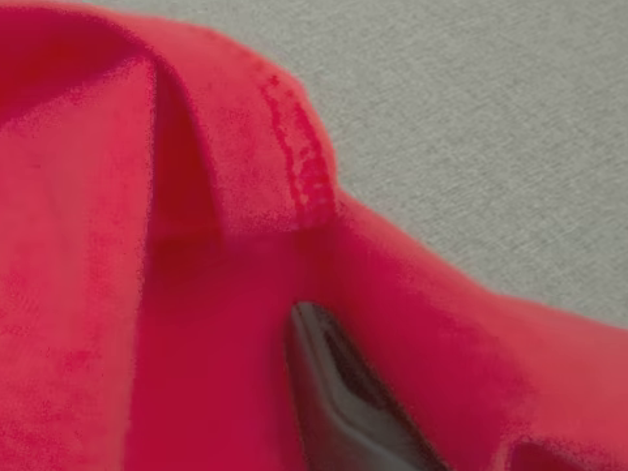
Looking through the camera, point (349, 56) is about 0.29 m away.
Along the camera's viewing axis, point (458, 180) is 0.26 m out.
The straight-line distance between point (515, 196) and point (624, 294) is 0.05 m.
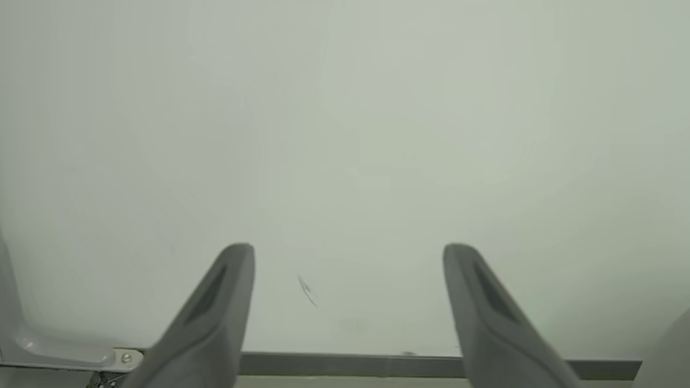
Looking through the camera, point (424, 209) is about 0.72 m away.
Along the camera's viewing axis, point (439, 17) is 0.62 m out.
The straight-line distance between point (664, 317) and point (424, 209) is 0.51 m.
